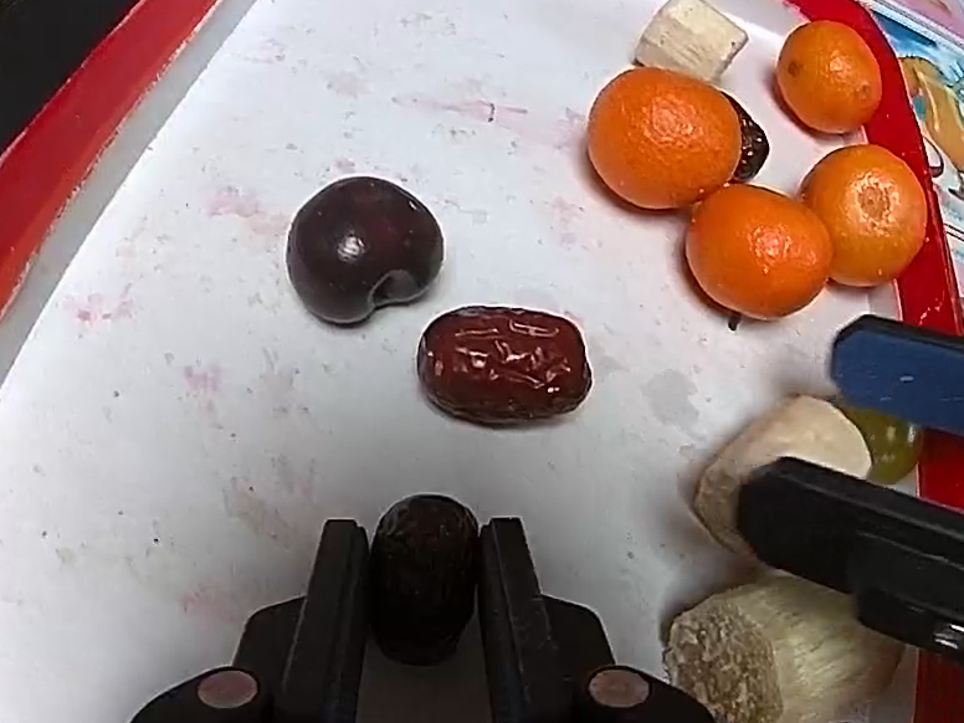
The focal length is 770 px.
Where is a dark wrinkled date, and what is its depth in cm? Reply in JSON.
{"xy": [490, 363], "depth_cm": 13.4}
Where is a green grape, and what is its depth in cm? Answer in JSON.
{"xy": [896, 441], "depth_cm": 14.0}
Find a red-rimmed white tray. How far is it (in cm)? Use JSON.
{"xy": [96, 441], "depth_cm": 13.3}
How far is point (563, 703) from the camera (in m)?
0.077
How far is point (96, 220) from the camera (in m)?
0.157
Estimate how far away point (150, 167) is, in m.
0.167
